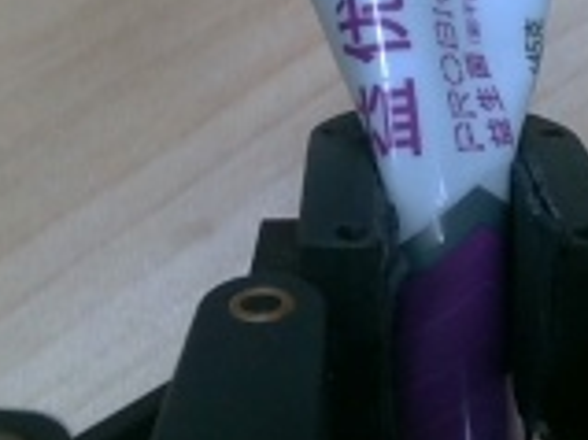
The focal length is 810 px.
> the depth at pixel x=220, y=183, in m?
0.183 m
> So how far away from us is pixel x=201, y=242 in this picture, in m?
0.181 m
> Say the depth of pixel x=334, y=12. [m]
0.084 m
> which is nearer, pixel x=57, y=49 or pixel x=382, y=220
pixel x=382, y=220
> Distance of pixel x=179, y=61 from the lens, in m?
0.188 m
